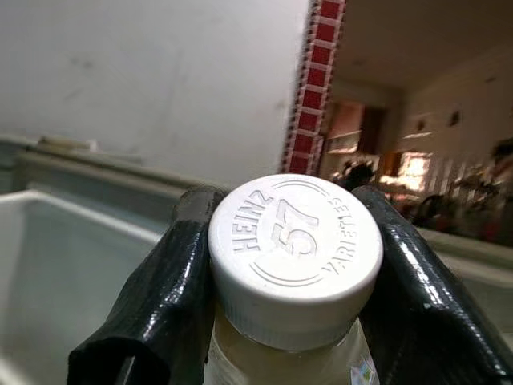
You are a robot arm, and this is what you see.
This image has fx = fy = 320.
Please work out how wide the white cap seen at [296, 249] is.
3.4 cm.
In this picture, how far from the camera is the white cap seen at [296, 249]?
6.4 cm.
